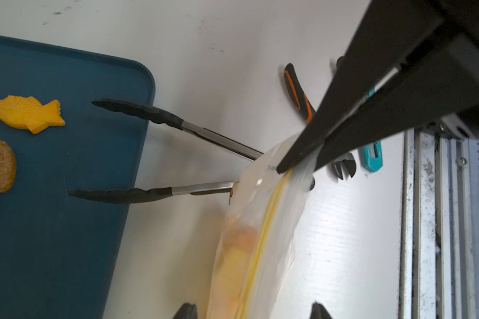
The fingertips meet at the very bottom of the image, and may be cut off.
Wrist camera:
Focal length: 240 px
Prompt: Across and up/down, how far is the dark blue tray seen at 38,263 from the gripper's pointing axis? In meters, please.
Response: 0.209 meters to the left, 0.087 meters down.

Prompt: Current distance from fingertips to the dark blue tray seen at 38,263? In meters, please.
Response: 0.254 meters.

